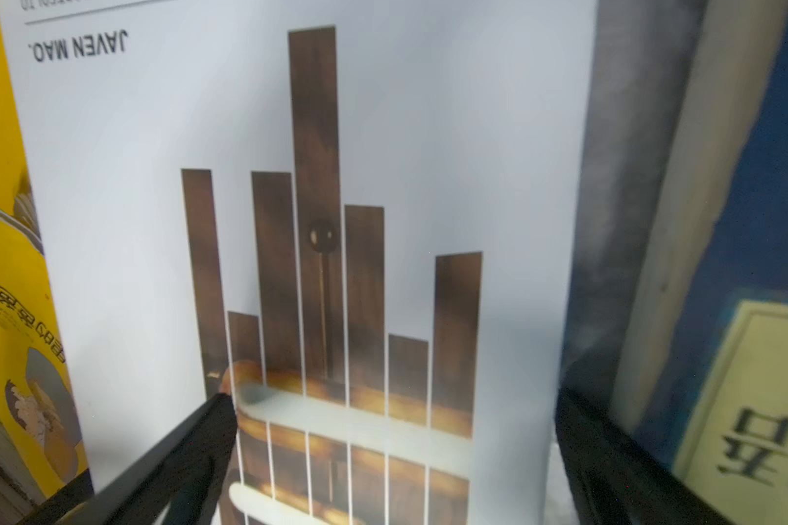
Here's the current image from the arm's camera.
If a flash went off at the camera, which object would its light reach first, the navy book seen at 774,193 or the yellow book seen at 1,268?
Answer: the navy book
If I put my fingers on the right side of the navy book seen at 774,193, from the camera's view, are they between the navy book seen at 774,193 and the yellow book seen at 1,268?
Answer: no
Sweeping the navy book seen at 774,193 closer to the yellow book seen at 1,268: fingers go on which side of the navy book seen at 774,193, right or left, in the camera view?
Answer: right
